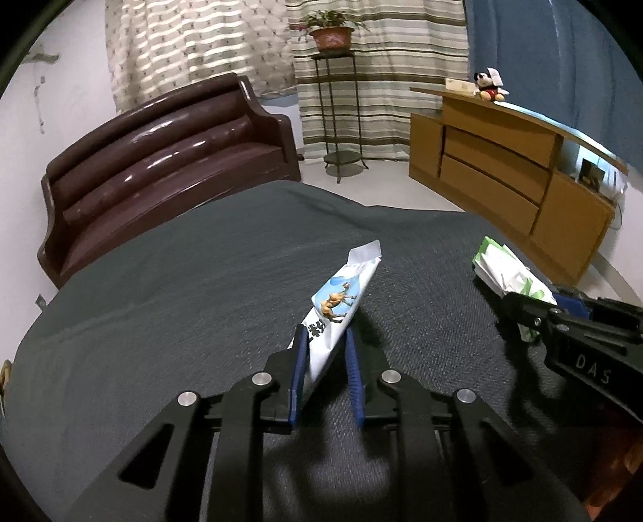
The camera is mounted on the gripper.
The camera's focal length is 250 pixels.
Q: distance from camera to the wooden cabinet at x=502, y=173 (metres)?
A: 0.90
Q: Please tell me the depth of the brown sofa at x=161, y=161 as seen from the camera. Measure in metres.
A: 1.33
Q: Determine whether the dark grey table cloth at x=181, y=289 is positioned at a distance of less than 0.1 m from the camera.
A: Nope.
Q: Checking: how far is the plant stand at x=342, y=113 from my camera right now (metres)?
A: 1.62
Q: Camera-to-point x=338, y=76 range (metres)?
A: 1.41
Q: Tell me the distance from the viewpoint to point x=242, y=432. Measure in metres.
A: 0.05
